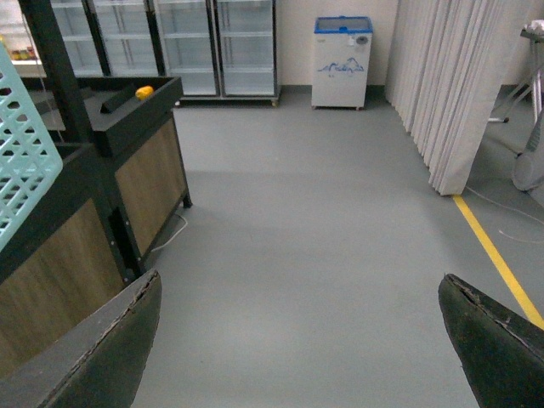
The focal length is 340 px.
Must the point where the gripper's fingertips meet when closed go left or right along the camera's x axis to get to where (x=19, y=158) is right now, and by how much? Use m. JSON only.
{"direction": "left", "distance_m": 0.276}

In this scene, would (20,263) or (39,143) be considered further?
(20,263)

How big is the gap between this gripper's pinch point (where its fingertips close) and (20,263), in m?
0.94

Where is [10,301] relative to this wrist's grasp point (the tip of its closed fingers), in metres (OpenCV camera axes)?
(-0.624, 0.197, 0.689)

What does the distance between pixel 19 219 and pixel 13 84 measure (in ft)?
0.46

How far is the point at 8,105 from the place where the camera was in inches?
14.18

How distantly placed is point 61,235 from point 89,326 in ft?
3.34

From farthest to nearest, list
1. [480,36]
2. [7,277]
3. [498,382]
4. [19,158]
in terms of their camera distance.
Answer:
1. [480,36]
2. [7,277]
3. [19,158]
4. [498,382]

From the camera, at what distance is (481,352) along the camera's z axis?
0.08m

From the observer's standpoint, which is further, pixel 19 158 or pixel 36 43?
pixel 36 43

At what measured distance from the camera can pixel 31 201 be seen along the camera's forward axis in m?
0.37

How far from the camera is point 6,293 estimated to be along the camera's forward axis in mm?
777

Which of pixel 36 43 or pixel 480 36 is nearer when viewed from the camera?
pixel 36 43

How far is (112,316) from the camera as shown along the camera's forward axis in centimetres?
7.7

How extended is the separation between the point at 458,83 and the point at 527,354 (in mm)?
2062

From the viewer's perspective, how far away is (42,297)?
34.56 inches

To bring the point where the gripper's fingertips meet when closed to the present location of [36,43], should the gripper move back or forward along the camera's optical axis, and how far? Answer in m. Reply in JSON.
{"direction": "forward", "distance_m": 0.737}

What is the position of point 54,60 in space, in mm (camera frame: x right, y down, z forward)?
(-566, -384, 871)

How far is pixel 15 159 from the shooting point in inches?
13.66

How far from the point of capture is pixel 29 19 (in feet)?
2.63

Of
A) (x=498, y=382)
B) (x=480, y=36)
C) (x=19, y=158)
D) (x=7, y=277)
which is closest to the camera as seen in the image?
(x=498, y=382)

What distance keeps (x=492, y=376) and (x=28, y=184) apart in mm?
420

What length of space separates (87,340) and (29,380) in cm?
1.1

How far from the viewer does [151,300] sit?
91 mm

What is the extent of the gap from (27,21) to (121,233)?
2.137 ft

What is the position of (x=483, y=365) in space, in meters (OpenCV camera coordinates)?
(0.051, 0.038, 0.082)

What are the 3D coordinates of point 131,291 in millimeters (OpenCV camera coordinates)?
(-36, 22, 87)
